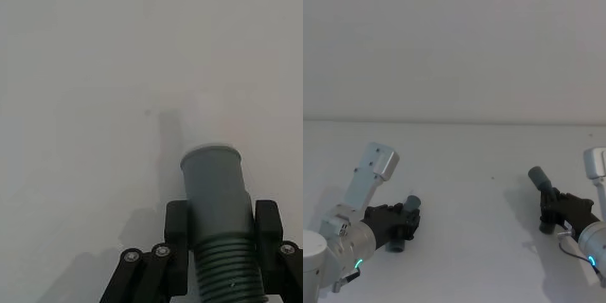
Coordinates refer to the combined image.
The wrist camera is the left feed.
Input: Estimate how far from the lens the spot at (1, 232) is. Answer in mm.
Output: around 173mm
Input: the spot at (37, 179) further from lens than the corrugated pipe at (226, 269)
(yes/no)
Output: yes
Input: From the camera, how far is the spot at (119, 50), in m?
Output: around 0.22m
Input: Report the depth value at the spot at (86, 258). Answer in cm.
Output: around 17cm
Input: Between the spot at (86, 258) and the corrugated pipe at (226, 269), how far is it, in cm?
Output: around 6cm
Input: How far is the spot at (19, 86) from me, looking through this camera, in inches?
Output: around 8in
